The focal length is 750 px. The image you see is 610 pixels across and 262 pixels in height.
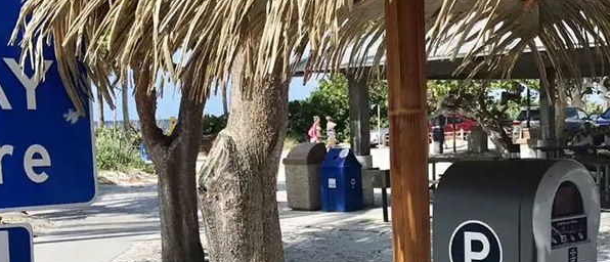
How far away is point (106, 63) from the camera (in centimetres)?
267

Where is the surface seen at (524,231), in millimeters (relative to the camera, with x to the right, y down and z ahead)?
(772, 356, 2584)

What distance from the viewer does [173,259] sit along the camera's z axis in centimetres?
850

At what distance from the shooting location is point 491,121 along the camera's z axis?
1450cm

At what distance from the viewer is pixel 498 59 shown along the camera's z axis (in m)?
4.93

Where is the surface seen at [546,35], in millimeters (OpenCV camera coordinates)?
(1475, -586, 4470)

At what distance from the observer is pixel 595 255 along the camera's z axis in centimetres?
285

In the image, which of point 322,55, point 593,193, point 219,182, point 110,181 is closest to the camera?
point 593,193

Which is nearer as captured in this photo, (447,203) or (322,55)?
(447,203)

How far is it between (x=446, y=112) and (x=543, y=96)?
271cm

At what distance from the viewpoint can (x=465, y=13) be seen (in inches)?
155

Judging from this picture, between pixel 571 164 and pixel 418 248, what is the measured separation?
698 millimetres

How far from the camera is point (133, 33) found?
2402mm

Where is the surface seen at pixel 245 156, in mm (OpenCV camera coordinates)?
(-346, 146, 4413)

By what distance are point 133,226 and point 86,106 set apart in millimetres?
10863

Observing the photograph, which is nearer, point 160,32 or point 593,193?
point 160,32

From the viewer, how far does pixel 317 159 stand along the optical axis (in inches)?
517

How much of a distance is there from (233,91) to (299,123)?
26.8m

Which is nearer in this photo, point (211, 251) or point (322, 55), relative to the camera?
point (322, 55)

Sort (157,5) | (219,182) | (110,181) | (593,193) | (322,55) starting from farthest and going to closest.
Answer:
1. (110,181)
2. (219,182)
3. (322,55)
4. (593,193)
5. (157,5)

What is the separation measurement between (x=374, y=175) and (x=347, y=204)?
1704mm

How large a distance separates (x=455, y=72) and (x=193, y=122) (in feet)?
12.2

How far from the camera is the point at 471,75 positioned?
4.85m
